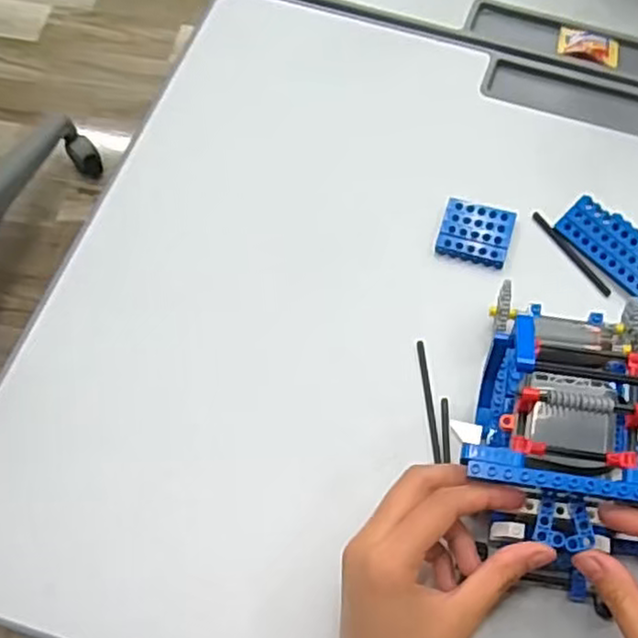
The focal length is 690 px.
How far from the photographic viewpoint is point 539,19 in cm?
55.7

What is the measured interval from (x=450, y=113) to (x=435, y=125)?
0.61 inches

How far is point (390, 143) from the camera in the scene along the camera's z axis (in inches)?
20.37

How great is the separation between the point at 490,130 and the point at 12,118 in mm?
1137

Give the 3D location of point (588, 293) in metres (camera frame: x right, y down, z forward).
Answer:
(0.181, -0.016, 0.447)

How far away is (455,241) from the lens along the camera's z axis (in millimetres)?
469

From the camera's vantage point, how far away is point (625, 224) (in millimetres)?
453

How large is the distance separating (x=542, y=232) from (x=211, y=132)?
0.790ft

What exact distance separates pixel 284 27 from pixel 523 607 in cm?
45.3

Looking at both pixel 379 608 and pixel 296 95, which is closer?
pixel 379 608

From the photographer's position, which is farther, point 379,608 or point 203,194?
point 203,194

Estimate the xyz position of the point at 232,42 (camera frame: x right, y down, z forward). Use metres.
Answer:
(-0.058, -0.198, 0.564)

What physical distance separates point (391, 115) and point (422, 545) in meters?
0.334

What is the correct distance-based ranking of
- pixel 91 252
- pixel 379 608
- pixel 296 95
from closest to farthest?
pixel 379 608, pixel 91 252, pixel 296 95

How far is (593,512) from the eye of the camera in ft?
1.075

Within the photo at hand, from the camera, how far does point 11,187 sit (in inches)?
44.71

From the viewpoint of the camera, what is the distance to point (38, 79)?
1.454 meters

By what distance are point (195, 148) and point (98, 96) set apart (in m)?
1.032

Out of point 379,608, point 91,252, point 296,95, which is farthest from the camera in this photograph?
point 296,95

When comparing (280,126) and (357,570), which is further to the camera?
(280,126)

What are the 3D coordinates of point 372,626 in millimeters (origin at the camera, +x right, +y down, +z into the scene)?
(25, 144, 305)

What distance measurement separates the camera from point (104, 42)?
58.04 inches

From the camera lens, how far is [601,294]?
0.445 meters
